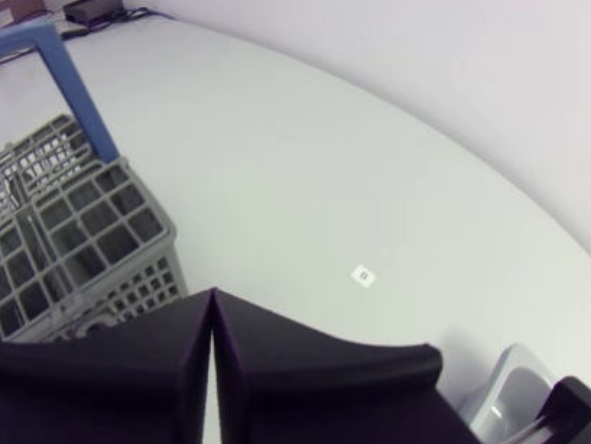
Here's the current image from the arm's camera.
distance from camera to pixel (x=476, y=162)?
0.386 metres or so.
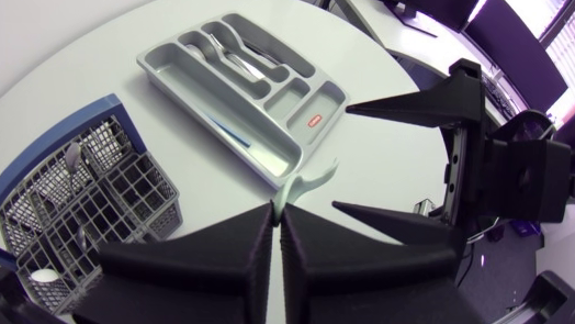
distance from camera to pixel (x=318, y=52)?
0.628 metres or so.
